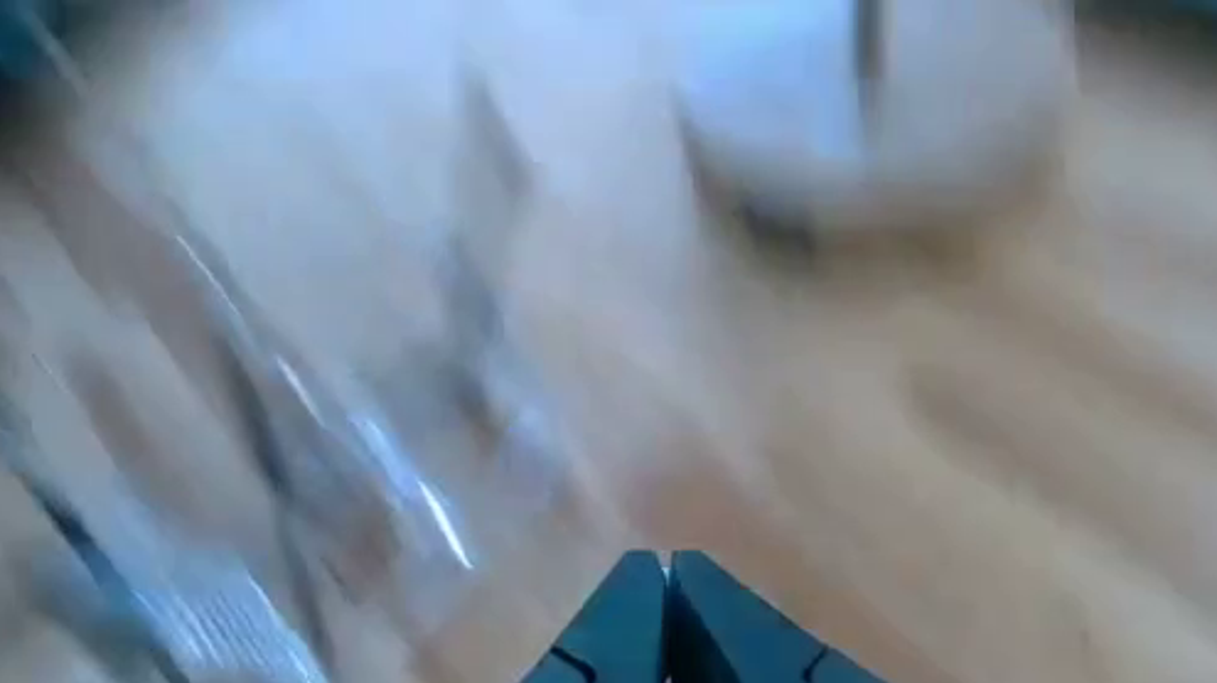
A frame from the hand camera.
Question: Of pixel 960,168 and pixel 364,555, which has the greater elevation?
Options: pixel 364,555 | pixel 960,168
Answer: pixel 960,168

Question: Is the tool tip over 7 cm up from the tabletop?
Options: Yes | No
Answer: Yes

